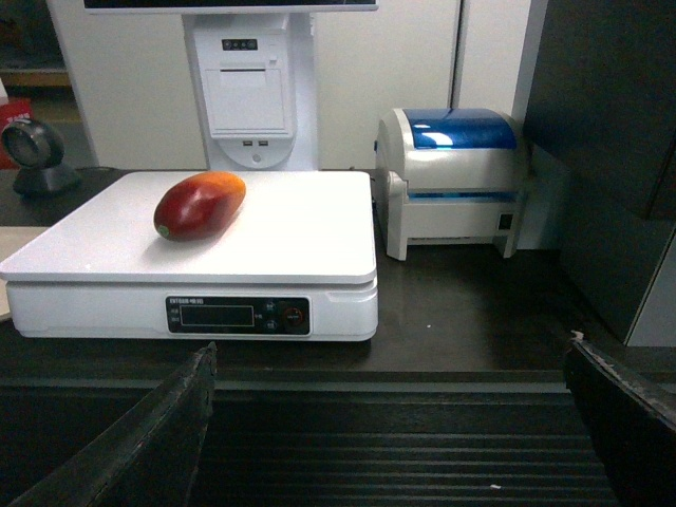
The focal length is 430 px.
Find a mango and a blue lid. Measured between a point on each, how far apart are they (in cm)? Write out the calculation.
Mango: at (198, 208), depth ~ 39.5 cm
Blue lid: at (439, 134), depth ~ 50.7 cm
Offset across the image ~ 26.9 cm
Depth offset = 50.7 - 39.5 = 11.2 cm
Straight-line distance = sqrt(offset across the image**2 + depth offset**2) = sqrt(26.9**2 + 11.2**2) = 29.1 cm
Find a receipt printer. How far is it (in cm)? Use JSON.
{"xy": [451, 166], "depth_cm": 50.1}
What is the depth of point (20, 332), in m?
0.401
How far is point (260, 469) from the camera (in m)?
0.451
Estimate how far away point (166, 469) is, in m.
0.077
